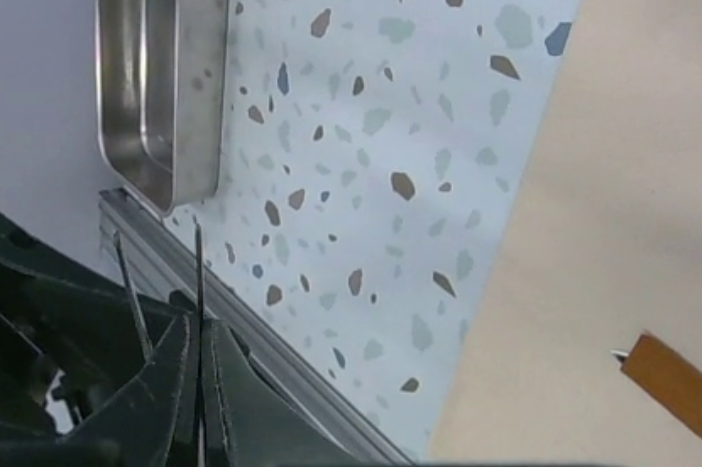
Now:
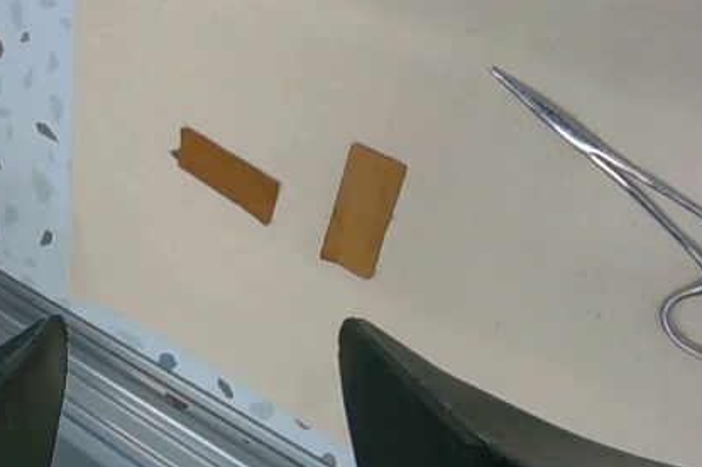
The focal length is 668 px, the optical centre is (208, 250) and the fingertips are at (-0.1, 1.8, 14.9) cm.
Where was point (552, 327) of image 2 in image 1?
out of view
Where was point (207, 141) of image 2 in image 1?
[678, 358]
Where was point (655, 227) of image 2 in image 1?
out of view
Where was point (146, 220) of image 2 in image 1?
[553, 413]
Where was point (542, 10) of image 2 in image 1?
out of view
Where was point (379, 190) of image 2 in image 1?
out of view
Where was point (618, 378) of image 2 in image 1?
out of view
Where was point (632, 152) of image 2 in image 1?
out of view
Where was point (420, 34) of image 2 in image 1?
out of view
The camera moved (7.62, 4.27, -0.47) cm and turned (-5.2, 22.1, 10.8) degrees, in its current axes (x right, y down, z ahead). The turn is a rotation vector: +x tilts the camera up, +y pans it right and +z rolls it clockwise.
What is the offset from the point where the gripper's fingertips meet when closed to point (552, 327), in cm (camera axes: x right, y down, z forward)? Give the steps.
Match in image 1: out of view, so can't triangulate
Depth ≈ 25.6 cm
Right of the camera = (x − centre x) × depth ÷ focal length = (552 − 208) × 25.6 ÷ 668 = 13.2 cm
Down from the camera = (y − centre y) × depth ÷ focal length = (327 − 250) × 25.6 ÷ 668 = 3.0 cm
From the fingertips = (right, down, depth) − fingertips = (13.2, 3.0, 25.6) − (-0.1, 1.8, 14.9) = (13.3, 1.2, 10.7) cm
Between the fingers? no
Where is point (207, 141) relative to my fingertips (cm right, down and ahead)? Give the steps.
Match in image 1: (678, 358)
Lens distortion: small
With the camera's turn undone = (678, 358) rotated by (5.2, -22.1, -10.8) degrees = (367, 231)
Shift in x = 367 − 207 = 160 px
Pixels from centre = 367 − 208 = 159 px
Depth = (focal length × move right − pixels from centre × move ahead) ÷ shift = (668 × 7.62 − 159 × (-0.47)) ÷ 160 = (5090.16 − (-74.73)) ÷ 160 = 5164.89 ÷ 160 = 32.3 cm
Right of the camera = (x − centre x) × depth ÷ focal length = (207 − 208) × 32.3 ÷ 668 = 0.0 cm
Down from the camera = (y − centre y) × depth ÷ focal length = (141 − 250) × 32.3 ÷ 668 = -5.3 cm
From the fingertips = (right, down, depth) − fingertips = (0.0, -5.3, 32.3) − (-0.1, 1.8, 14.9) = (0.1, -7.1, 17.4) cm
Between the fingers? no
